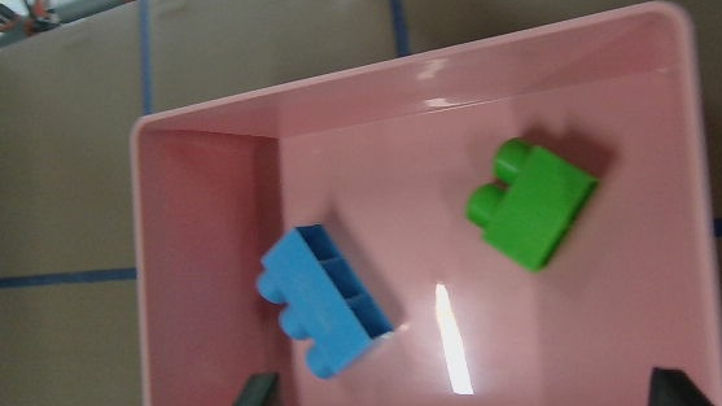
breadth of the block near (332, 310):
2.4 inches.
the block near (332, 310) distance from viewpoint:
15.4 inches.
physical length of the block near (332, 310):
3.7 inches.
